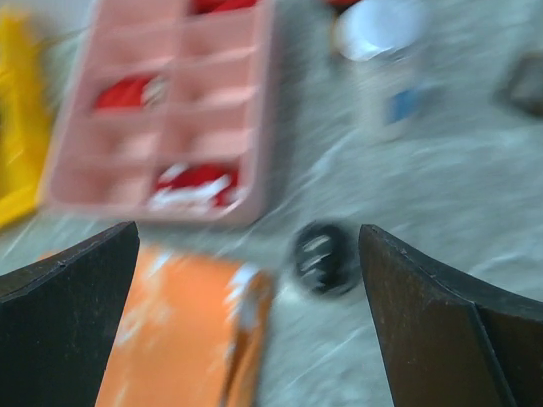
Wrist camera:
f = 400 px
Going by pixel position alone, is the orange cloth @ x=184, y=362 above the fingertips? No
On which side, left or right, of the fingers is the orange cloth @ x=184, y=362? Left
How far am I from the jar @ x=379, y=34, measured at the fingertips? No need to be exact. About 21 cm
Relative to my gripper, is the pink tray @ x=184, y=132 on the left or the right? Left
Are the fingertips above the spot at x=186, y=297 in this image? Yes
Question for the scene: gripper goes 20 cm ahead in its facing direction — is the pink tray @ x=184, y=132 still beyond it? Yes
